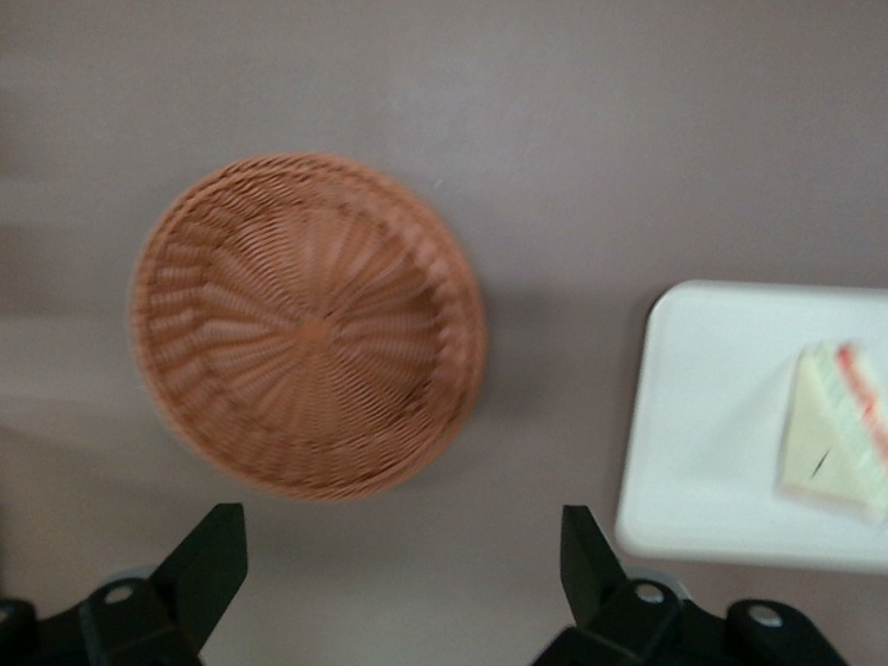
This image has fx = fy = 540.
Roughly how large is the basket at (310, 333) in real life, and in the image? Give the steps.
Physical span ≈ 28.8 cm
Opposite edges: (161, 221), (457, 430)
Span in pixels = √((457 - 161)² + (430 - 221)²) = 362 px
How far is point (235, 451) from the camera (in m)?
0.481
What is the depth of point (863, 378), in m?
0.483
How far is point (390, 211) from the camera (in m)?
0.423
